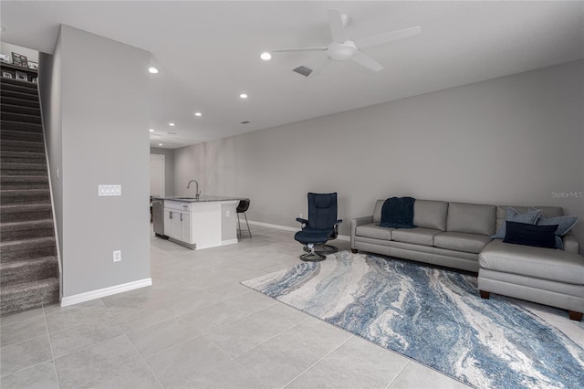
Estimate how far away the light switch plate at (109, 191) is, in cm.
289.5
